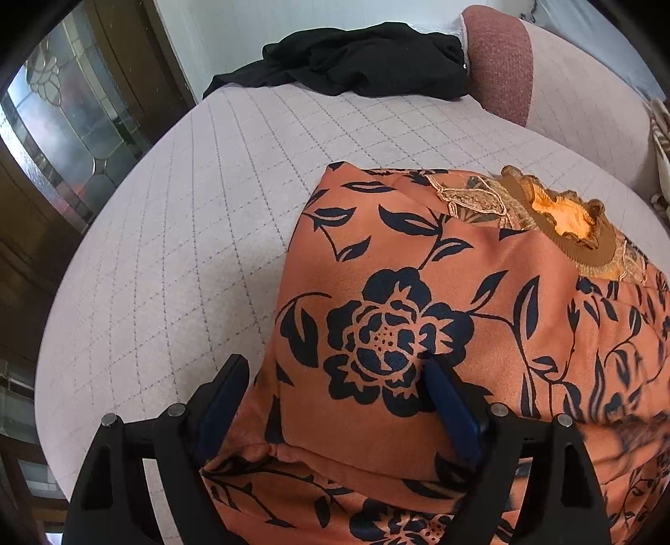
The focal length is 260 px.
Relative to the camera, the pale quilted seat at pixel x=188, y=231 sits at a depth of 7.9 inches.
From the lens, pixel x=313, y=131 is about 9.7 inches away.
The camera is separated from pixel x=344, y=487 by 3.7 inches.
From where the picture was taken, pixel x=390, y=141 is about 9.0 inches away.
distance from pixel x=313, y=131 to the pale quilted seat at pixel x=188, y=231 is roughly 6.7 inches
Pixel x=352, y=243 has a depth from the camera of 5.6 inches.
